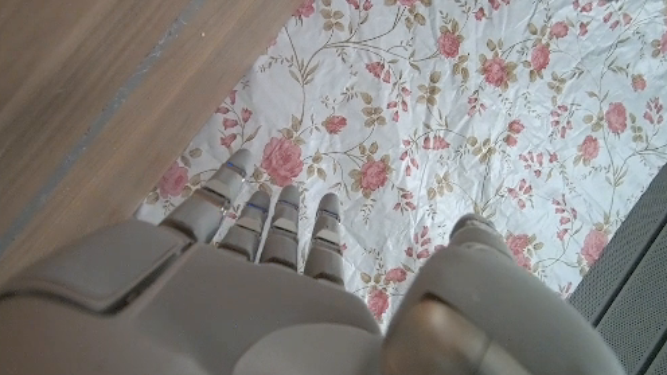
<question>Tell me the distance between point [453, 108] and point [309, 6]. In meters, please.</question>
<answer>0.334</answer>
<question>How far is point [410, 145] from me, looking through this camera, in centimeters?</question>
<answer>61.2</answer>
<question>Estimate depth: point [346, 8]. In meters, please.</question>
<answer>0.568</answer>
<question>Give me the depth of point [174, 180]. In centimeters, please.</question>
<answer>50.4</answer>
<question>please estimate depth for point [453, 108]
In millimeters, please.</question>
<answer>629</answer>
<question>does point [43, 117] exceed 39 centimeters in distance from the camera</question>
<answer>No</answer>
